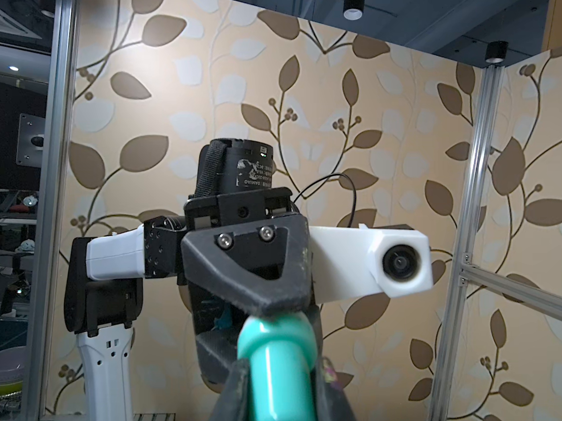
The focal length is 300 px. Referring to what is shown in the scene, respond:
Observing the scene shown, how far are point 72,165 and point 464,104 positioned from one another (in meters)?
0.980

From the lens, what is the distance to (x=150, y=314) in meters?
0.717

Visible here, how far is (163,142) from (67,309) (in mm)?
381

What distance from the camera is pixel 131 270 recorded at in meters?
0.311

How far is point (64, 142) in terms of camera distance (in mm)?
640

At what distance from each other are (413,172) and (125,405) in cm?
76.8

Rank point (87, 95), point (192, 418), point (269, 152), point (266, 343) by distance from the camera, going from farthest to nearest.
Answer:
point (192, 418) → point (87, 95) → point (269, 152) → point (266, 343)

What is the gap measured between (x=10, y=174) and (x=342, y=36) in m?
0.851

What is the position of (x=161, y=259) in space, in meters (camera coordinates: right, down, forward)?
(-0.111, 0.042, 0.282)

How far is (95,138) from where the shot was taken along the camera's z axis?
656mm

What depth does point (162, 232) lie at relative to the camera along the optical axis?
279 millimetres

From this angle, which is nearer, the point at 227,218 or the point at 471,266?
the point at 227,218

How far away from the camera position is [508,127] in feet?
2.481

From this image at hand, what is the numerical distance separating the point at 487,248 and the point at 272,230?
82.4 cm

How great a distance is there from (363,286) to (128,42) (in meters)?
0.706

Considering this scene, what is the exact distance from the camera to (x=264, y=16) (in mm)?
691

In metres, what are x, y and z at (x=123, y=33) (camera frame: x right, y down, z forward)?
(-0.339, -0.356, 0.644)

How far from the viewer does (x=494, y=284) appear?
28.98 inches

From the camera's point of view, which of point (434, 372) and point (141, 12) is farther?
point (434, 372)

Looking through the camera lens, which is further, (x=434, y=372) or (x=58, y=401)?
(x=434, y=372)

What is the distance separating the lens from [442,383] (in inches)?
33.59

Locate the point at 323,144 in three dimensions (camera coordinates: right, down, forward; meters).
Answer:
(0.108, -0.153, 0.747)

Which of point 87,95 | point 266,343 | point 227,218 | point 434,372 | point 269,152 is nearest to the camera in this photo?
point 266,343
